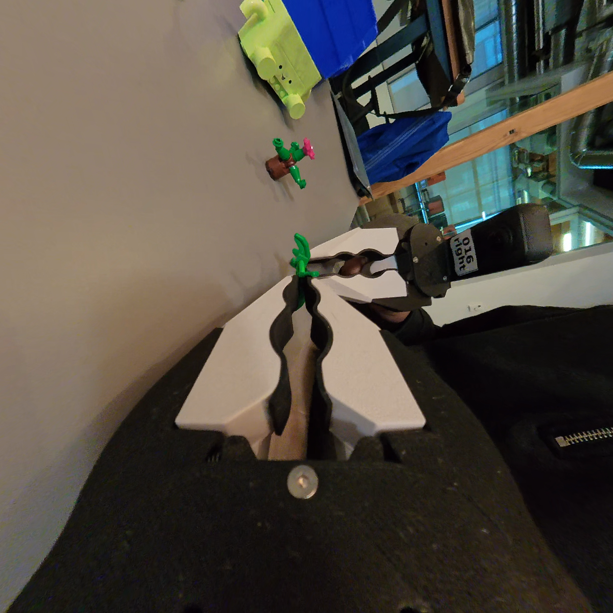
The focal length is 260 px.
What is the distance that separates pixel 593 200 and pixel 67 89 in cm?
451.1

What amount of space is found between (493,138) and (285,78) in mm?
2792

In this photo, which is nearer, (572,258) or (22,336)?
(22,336)

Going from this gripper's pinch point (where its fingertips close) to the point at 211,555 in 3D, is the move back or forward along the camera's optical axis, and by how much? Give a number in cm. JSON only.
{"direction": "back", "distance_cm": 11.1}

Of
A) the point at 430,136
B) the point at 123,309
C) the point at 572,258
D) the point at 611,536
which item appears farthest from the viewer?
the point at 572,258

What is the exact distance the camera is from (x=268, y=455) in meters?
0.140

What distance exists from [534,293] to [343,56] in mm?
3175

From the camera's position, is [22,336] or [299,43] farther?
[299,43]

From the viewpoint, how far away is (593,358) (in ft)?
0.754

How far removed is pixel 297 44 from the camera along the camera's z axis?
0.209 metres

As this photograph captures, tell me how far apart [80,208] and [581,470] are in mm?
310

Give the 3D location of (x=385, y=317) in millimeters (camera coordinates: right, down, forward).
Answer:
(96, 14, 315)

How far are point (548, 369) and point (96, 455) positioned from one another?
33.0 centimetres

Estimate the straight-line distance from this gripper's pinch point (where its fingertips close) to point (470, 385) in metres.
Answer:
0.215

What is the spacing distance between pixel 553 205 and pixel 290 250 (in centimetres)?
513.8

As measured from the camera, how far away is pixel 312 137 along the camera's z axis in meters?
0.332

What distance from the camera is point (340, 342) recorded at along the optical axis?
90 millimetres

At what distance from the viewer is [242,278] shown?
0.151 metres

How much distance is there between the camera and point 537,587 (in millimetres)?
39

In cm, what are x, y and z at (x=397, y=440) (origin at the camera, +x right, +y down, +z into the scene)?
(2.2, 3.2, 6.1)

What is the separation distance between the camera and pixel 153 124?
4.72 inches

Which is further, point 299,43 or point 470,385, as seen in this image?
point 470,385

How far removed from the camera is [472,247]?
230 mm

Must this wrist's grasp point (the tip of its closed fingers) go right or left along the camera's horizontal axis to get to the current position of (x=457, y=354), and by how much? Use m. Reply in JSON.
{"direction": "right", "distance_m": 0.175}

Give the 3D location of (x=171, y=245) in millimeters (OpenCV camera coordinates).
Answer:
(-60, -27, 114)

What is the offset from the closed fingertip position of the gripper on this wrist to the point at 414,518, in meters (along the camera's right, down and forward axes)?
(0.019, 0.052, -0.107)

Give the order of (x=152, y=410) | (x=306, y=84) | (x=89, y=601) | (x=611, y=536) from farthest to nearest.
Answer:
1. (x=306, y=84)
2. (x=611, y=536)
3. (x=152, y=410)
4. (x=89, y=601)
